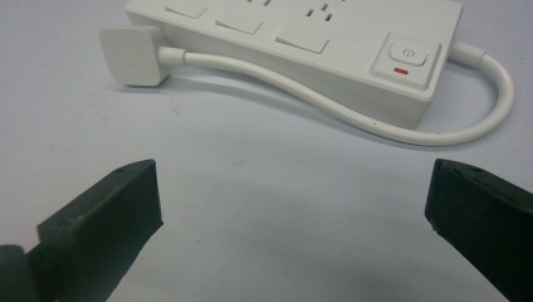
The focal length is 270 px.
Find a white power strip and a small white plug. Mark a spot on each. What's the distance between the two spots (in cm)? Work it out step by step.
White power strip: at (356, 53), depth ≈ 15.0 cm
Small white plug: at (132, 44), depth ≈ 16.5 cm
Difference across the image ≈ 13.1 cm
Depth difference = 16.5 - 15.0 = 1.5 cm
Straight-line distance = sqrt(difference across the image^2 + depth difference^2) = sqrt(13.1^2 + 1.5^2) = 13.2 cm
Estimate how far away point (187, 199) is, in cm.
14.1
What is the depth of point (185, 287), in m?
0.119
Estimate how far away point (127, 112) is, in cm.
17.6
